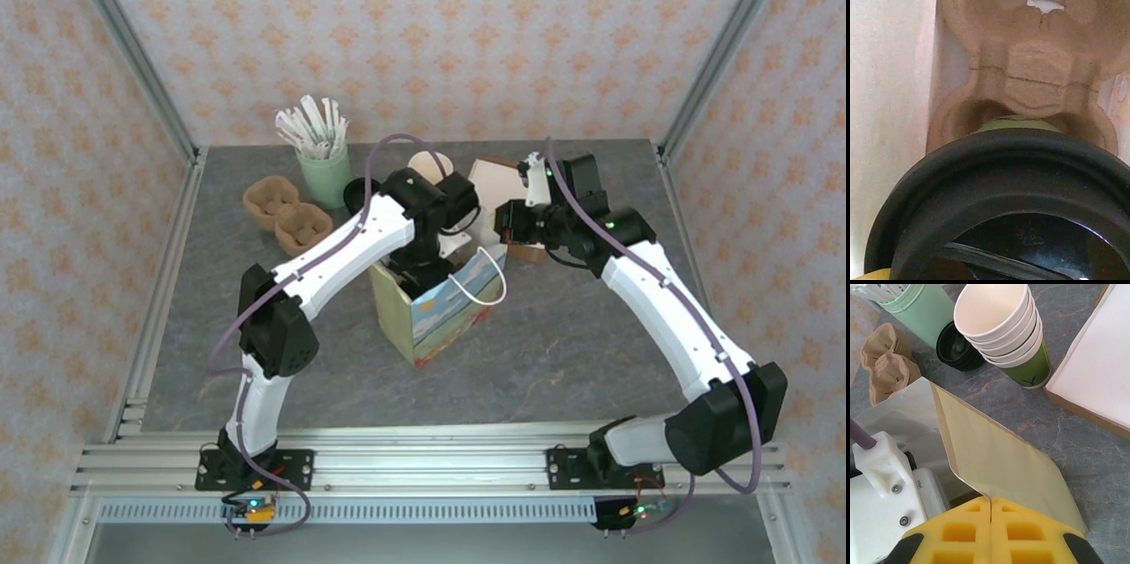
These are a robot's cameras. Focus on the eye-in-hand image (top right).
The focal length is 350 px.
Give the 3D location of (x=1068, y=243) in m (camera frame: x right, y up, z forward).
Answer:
(0.018, -0.023, 0.075)

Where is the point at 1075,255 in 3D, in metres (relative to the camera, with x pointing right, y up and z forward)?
(0.019, -0.026, 0.076)

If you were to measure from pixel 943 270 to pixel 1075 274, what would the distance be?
30mm

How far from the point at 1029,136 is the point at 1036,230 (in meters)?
0.022

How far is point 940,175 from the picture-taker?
88mm

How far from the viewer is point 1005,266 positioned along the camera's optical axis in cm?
7.7

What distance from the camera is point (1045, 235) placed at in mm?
75

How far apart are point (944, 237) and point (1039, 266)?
23 mm

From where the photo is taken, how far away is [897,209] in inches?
3.59

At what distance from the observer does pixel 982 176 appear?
8.2 cm

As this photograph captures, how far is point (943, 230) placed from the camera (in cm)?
7.3

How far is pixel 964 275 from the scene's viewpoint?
0.259ft

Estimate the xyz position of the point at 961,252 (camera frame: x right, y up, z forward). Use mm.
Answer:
(-6, -25, 76)

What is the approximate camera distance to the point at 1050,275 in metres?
0.077

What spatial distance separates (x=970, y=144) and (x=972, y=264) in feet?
0.093

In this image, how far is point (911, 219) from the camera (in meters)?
0.091

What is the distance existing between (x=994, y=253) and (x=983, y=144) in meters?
0.026
